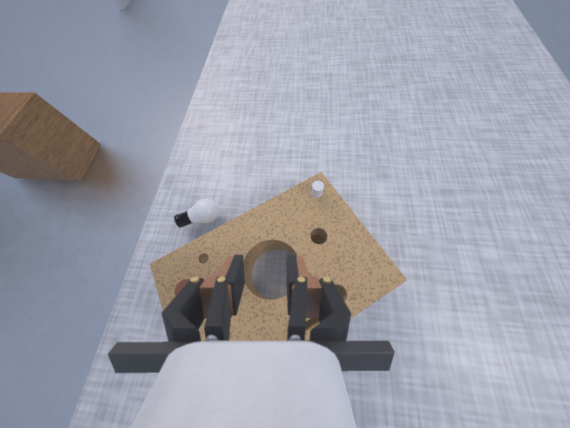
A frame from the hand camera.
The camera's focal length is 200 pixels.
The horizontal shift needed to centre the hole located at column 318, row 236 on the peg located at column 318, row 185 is 1.9 inches.
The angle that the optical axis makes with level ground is 67 degrees.
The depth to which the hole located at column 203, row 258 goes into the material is 0.2 inches.
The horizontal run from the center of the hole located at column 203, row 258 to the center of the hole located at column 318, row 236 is 4.5 inches.
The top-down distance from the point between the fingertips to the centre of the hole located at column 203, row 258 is 2.7 inches.
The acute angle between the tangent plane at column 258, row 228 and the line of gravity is 90 degrees.
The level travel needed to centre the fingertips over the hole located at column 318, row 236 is 2.3 inches.
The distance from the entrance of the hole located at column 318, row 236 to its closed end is 0.9 inches.
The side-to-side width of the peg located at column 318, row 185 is 0.5 inches.
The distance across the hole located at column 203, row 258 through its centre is 0.4 inches.
